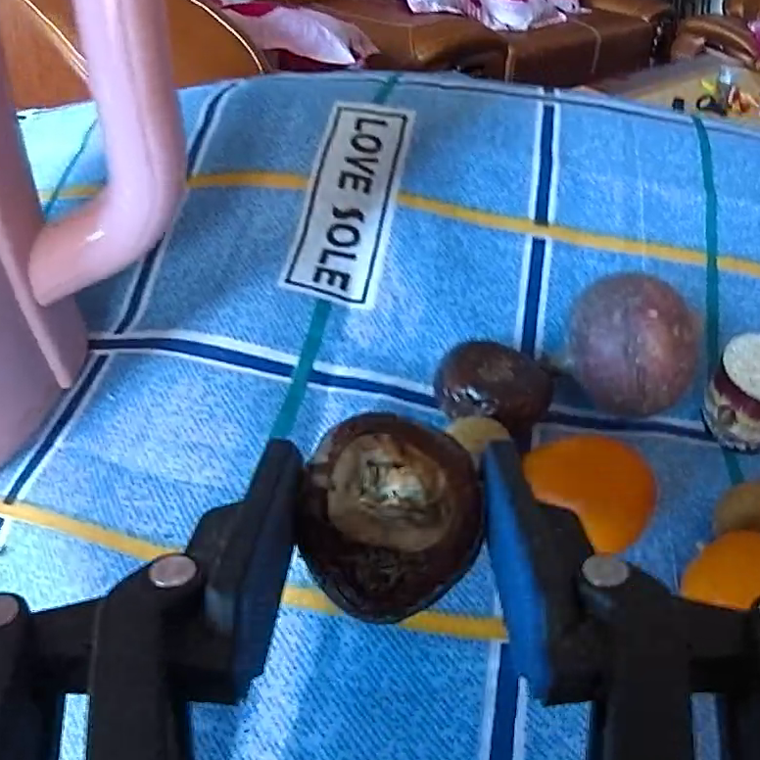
Operator: Can I get the width of the dark brown wrinkled fruit at (393, 496), in inches? Answer in a sentence.
Robot: I'd say 1.4 inches.
Operator: what is distance between the dark brown wrinkled fruit at (393, 496) and the purple fruit at (632, 328)
[inches] Answer in a sentence.
Robot: I'd say 4.2 inches.
Operator: Between the dark brown wrinkled fruit at (393, 496) and the purple fruit at (632, 328), which is further from where the shot was taken? Answer in a sentence.
Robot: The purple fruit is deeper.
